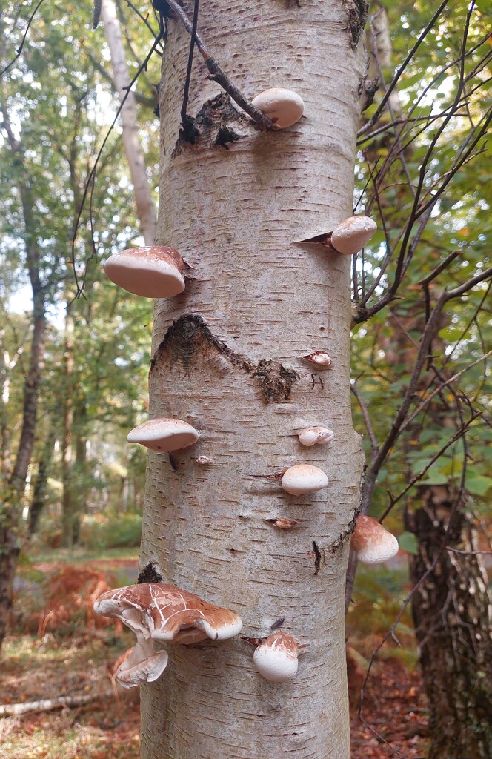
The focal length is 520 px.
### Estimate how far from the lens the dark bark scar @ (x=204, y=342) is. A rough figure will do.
587 mm

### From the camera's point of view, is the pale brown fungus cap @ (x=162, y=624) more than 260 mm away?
yes

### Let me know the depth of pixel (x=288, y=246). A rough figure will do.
588 mm

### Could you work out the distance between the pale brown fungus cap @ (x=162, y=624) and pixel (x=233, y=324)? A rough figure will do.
310 mm

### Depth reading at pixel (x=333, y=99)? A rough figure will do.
647 mm

